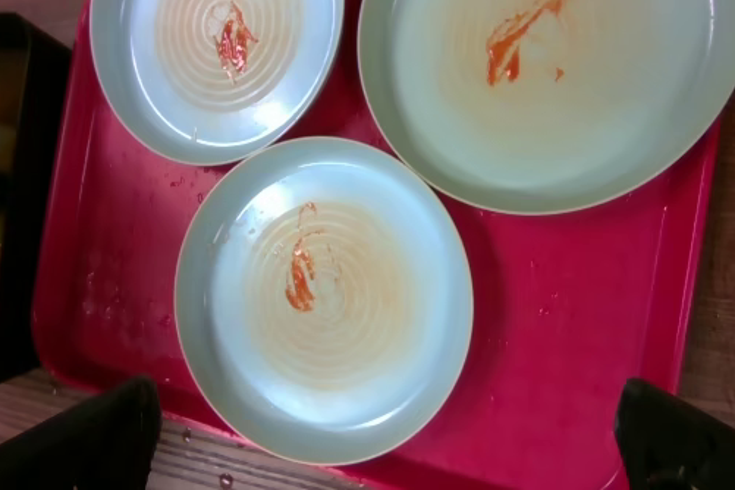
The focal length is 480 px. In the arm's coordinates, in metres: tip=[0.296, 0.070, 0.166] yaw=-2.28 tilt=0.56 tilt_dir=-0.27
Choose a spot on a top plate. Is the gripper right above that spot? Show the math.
Top plate: at (217, 30)
Going straight down, the gripper lands at: (468, 313)
Gap right in the picture ≈ -0.160 m
Gap up in the picture ≈ 0.175 m
Picture right, in the arm's axes = (cos(yaw), sin(yaw)) = (cos(-2.28), sin(-2.28)) = (-0.651, -0.759)
Picture up, in the arm's axes = (-sin(yaw), cos(yaw)) = (0.759, -0.651)
Move = gap right · picture right + gap up · picture up = -0.160 · (-0.651, -0.759) + 0.175 · (0.759, -0.651) = (0.237, 0.008) m
New position = tip + move = (0.296, 0.070) + (0.237, 0.008) = (0.533, 0.078) m
Length of the move = √(0.237² + 0.008²) = 0.237 m
Lined up (within 0.02 m)? 0.237 ≥ 0.02, so no
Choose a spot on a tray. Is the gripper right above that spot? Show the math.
Tray: at (583, 275)
Going straight down, the gripper lands at: (468, 313)
Gap right in the picture ≈ 0.058 m
Gap up in the picture ≈ 0.020 m
Picture right, in the arm's axes = (cos(yaw), sin(yaw)) = (cos(-2.28), sin(-2.28)) = (-0.651, -0.759)
Picture up, in the arm's axes = (-sin(yaw), cos(yaw)) = (0.759, -0.651)
Move = gap right · picture right + gap up · picture up = 0.058 · (-0.651, -0.759) + 0.020 · (0.759, -0.651) = (-0.023, -0.057) m
New position = tip + move = (0.296, 0.070) + (-0.023, -0.057) = (0.273, 0.013) m
Length of the move = √((-0.023)² + (-0.057)²) = 0.061 m
Lined up (within 0.02 m)? 0.061 ≥ 0.02, so no
